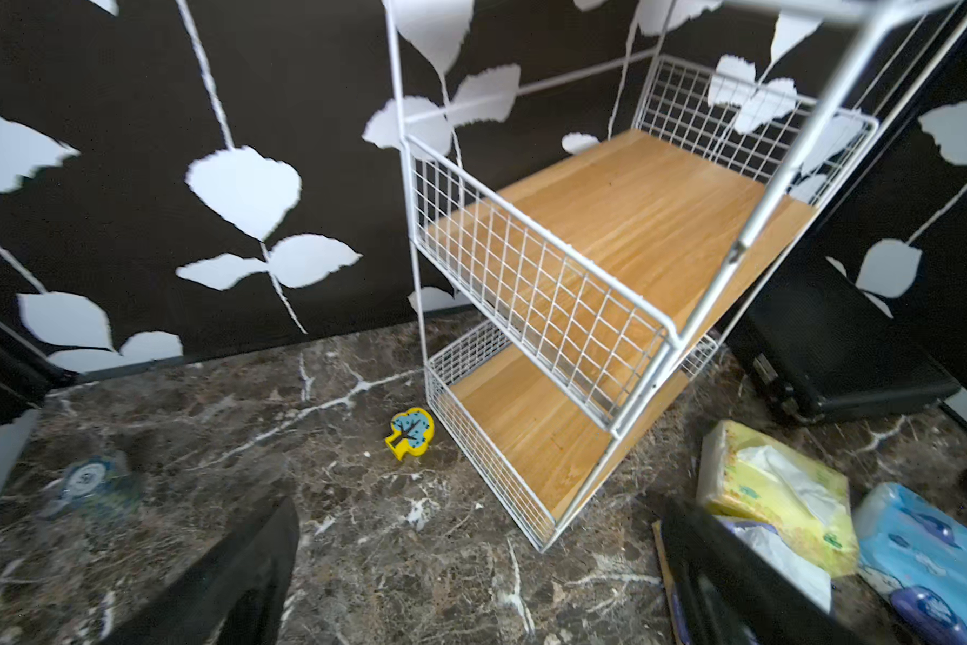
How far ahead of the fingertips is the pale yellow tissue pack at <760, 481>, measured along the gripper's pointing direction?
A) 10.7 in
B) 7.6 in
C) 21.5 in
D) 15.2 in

B) 7.6 in

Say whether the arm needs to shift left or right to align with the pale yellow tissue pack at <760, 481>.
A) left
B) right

B) right

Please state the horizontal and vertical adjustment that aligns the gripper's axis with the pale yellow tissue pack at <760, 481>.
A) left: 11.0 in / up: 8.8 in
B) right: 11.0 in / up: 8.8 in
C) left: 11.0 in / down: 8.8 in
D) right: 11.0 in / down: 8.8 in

D) right: 11.0 in / down: 8.8 in

